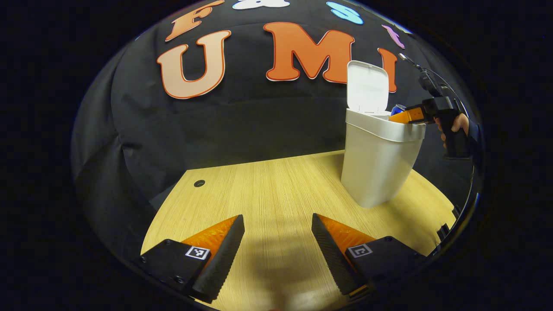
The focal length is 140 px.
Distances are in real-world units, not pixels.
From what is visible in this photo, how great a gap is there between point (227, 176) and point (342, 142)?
0.574 m

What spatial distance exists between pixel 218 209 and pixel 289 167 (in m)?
0.345

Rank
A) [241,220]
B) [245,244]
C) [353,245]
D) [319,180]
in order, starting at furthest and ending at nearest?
[319,180] > [245,244] > [241,220] > [353,245]

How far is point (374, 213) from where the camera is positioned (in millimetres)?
313

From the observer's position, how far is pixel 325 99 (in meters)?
0.482

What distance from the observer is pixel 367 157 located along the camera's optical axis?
300mm

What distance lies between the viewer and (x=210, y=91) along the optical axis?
1.317 feet

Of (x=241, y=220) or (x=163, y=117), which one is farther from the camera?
(x=163, y=117)

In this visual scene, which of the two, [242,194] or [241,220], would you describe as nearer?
[241,220]

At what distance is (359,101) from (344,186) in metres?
0.337

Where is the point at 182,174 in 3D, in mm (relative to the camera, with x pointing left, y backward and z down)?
(489, -600, 88)

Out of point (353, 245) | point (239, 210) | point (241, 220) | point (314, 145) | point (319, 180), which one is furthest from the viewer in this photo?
point (314, 145)

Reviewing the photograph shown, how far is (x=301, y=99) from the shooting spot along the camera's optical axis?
474 mm

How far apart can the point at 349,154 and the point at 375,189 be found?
5.88 inches

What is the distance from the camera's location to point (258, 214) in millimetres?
384

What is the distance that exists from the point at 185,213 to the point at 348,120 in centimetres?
63.1

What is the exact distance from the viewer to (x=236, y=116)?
485mm

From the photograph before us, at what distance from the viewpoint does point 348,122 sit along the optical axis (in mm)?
350

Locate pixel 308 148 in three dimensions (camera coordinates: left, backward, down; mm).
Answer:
(-151, -623, -55)

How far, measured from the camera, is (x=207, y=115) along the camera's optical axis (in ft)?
1.511

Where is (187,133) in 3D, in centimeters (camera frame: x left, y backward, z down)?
(36.9, -48.6, -12.2)

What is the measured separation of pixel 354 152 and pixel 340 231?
326 millimetres
